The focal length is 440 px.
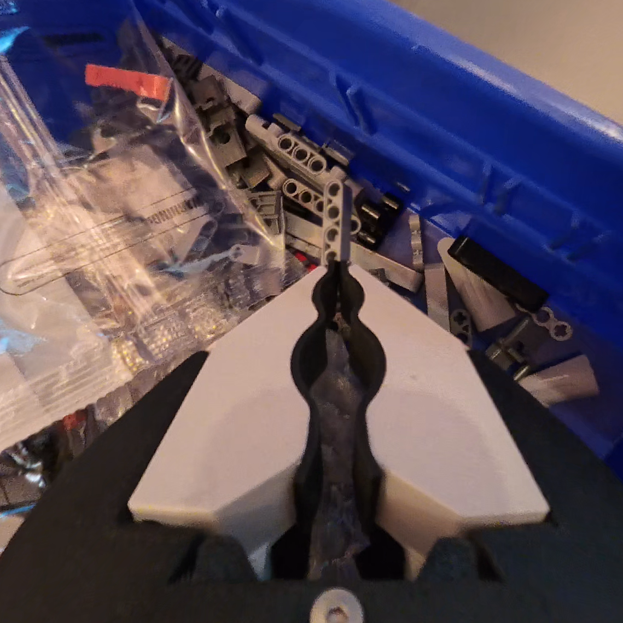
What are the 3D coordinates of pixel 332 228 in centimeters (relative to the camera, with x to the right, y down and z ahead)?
(0.8, -2.9, 15.3)

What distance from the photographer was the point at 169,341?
0.15 metres

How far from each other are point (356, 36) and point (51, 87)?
111 millimetres

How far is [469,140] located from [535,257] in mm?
52

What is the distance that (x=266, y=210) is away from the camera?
0.18 meters

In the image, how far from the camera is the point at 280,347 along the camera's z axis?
97 millimetres

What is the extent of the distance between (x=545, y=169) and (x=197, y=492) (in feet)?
0.29

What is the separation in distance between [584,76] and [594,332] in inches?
3.84

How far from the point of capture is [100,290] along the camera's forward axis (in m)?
0.14

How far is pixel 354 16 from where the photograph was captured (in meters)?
0.09

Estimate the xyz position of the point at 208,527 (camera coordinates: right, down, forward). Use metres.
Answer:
(-0.014, 0.031, 0.064)

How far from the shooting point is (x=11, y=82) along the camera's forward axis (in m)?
0.14

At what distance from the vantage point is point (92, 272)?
0.463 feet

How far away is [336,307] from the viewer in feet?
0.42

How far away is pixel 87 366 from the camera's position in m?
0.13

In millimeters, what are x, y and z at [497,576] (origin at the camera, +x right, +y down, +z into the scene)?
(24, 34, 55)
